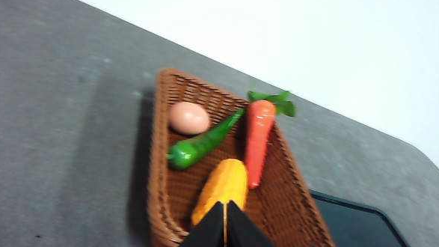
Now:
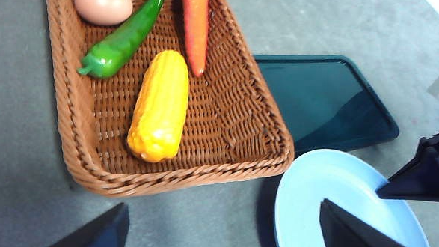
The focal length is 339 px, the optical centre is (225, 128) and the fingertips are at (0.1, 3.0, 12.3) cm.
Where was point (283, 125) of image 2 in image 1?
[331, 240]
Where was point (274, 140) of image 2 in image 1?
out of view
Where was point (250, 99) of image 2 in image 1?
[298, 213]
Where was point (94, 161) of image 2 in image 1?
[171, 218]
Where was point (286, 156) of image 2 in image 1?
out of view
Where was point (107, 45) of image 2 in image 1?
[188, 143]
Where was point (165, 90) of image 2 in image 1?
[230, 184]
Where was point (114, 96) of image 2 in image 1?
[180, 186]
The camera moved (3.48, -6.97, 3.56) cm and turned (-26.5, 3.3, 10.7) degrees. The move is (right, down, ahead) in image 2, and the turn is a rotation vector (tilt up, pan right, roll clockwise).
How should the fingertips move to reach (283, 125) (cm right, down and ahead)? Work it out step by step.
Match in image 1: (331, 240)
Lens distortion: small
Corrected for the turn = (331, 240) rotated by (26.5, -3.3, -10.7) degrees = (311, 61)
Parallax in y = 61 - 125 = -64 px
Pixels from centre = 61 - 128 = -67 px
Depth = (focal length * move down - pixels from centre * move ahead) / parallax = (339 * (-6.97) - (-67) * 3.56) / (-64) = (-2362.83 - (-238.52)) / (-64) = -2124.31 / (-64) = 33.2 cm
Right of the camera = (x - centre x) * depth / focal length = (283 - 225) * 33.2 / 339 = 5.7 cm
Down from the camera = (y - centre y) * depth / focal length = (125 - 128) * 33.2 / 339 = -0.3 cm
Offset = (right, down, depth) - fingertips = (5.7, -0.3, 33.2) - (0.1, 3.0, 12.3) = (5.6, -3.3, 20.9) cm
Is that point where the fingertips would close? no
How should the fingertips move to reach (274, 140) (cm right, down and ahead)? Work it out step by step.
Match in image 1: out of view, so can't triangulate
Depth ~ 32.6 cm
Right of the camera = (x - centre x) * depth / focal length = (274 - 225) * 32.6 / 339 = 4.7 cm
Down from the camera = (y - centre y) * depth / focal length = (140 - 128) * 32.6 / 339 = 1.2 cm
Offset = (right, down, depth) - fingertips = (4.7, 1.2, 32.6) - (0.1, 3.0, 12.3) = (4.6, -1.8, 20.3) cm
Is that point where the fingertips would close? no
